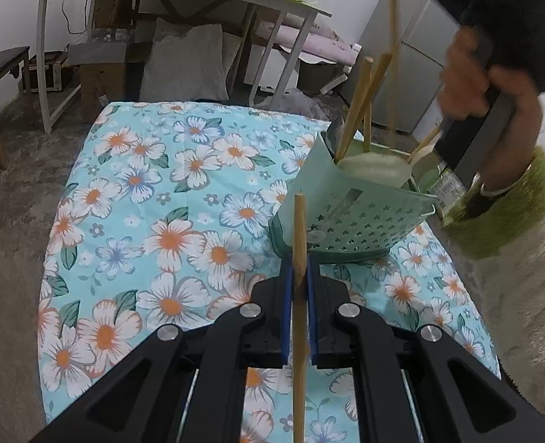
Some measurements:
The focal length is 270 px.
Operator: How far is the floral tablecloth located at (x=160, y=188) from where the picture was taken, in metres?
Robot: around 0.298 metres
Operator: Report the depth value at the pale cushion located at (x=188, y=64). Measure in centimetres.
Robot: around 117.5 centimetres
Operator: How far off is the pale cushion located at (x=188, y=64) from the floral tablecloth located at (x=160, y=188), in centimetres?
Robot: around 121.4 centimetres
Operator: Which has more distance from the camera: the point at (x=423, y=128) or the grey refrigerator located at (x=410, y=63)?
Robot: the point at (x=423, y=128)
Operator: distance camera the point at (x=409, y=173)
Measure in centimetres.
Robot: around 19.4 centimetres
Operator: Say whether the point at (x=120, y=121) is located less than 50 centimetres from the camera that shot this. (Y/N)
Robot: Y
